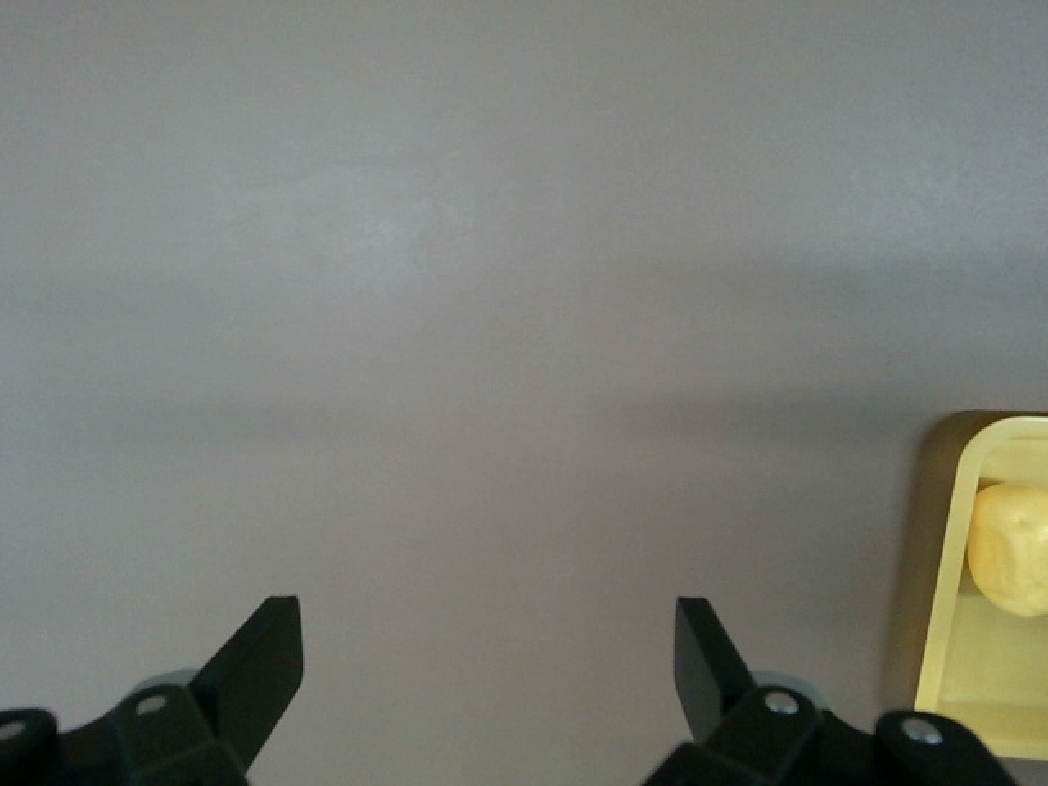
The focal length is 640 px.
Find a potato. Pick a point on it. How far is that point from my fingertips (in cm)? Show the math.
Where the fingertips would meet: at (489, 639), depth ≈ 16.4 cm
Potato: at (1011, 549), depth ≈ 40.2 cm
Ahead = object depth - fingertip depth = 40.2 - 16.4 = 23.8 cm
Right of the fingertips ≈ 31.9 cm
Down from the fingertips ≈ 3.3 cm
Distance = sqrt(ahead^2 + right^2 + down^2) = sqrt(23.8^2 + 31.9^2 + 3.3^2) = 39.9 cm
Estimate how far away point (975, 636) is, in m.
0.458
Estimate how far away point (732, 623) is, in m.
0.474
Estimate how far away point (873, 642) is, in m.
0.466
